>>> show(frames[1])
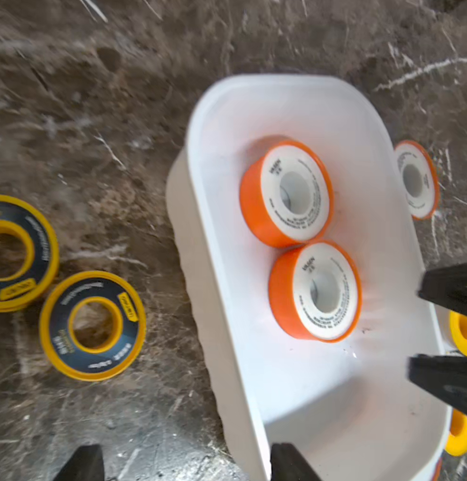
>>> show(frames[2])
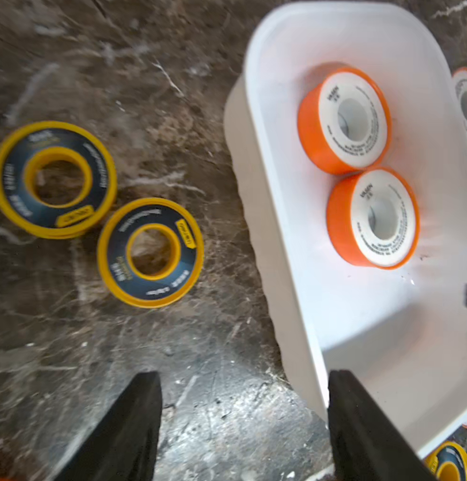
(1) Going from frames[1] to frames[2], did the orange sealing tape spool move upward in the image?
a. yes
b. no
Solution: a
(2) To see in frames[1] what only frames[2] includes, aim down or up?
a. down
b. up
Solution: a
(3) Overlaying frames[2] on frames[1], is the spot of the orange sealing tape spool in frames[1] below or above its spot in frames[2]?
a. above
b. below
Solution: b
